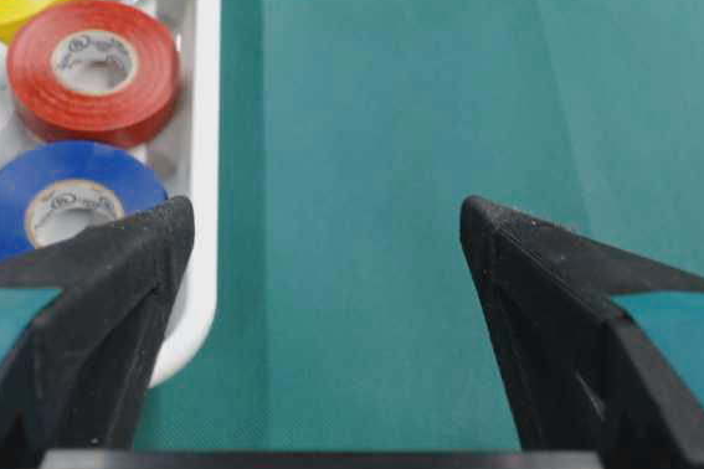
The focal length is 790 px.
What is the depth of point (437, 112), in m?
0.35
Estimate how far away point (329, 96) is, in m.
0.36
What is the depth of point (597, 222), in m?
0.32
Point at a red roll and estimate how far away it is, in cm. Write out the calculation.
Location: (93, 65)
Endpoints: (8, 64), (177, 80)
Apparent span = sqrt((177 - 8)^2 + (80 - 64)^2) = 170 px
Physical span: about 7.2 cm
Depth = focal length * physical span / apparent span = 790 * 7.2 / 170 = 33.5 cm
